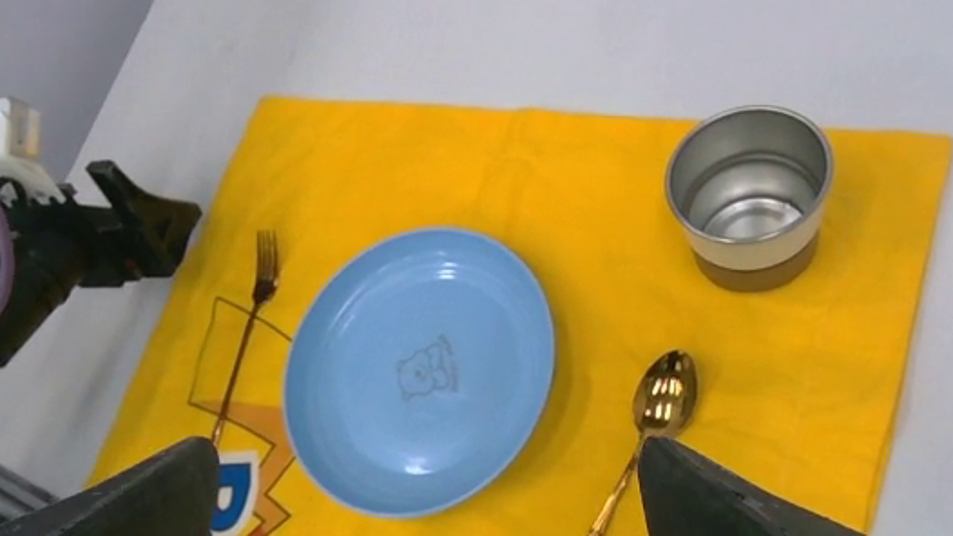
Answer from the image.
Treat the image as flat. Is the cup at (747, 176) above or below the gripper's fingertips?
Above.

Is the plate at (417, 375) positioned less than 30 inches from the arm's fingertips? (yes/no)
Yes.

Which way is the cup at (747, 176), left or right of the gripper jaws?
right

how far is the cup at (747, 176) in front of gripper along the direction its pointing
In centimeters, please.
24.8

